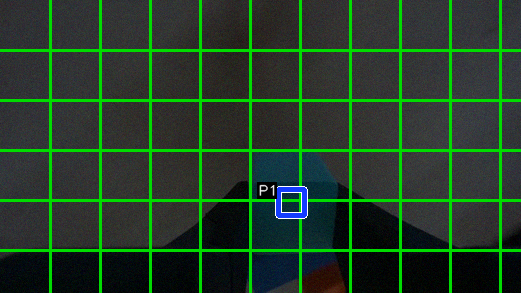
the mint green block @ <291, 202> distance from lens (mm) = 88
